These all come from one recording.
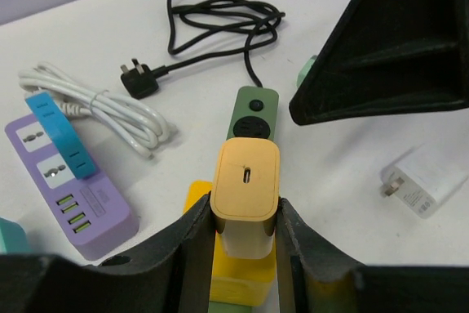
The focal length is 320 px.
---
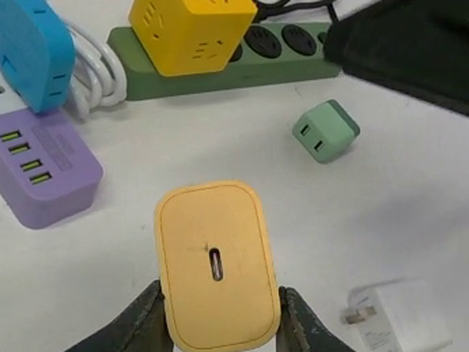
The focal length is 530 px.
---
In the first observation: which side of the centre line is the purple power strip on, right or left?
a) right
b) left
b)

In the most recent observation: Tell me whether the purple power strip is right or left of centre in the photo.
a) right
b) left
b)

